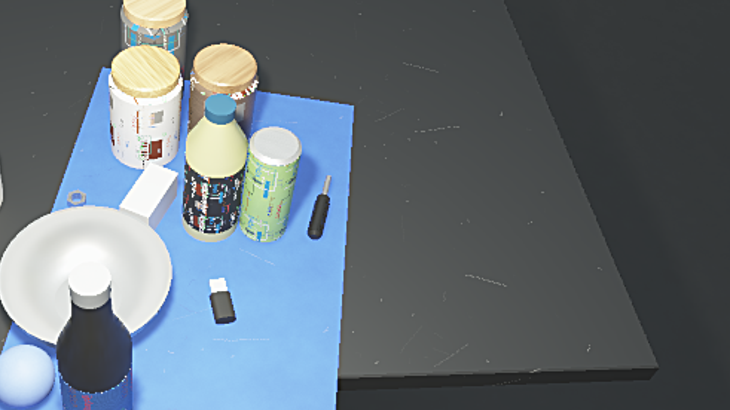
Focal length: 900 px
**Between the ball at (x=23, y=376) and the bowl at (x=72, y=244), what's closest to the camera?**
The ball.

**What's the camera depth reading for the point at (x=314, y=152)? A rough figure will do.**
Around 1.09 meters.

**How far does the camera sit from the jar at (x=144, y=106)? A rough figure will do.**
Around 0.94 meters.

**Report the depth value at the point at (x=472, y=321). A rough figure will do.**
Around 0.97 meters.

**Along the viewing direction, how far away is the point at (x=225, y=291)? A rough figure will do.**
Around 0.92 meters.

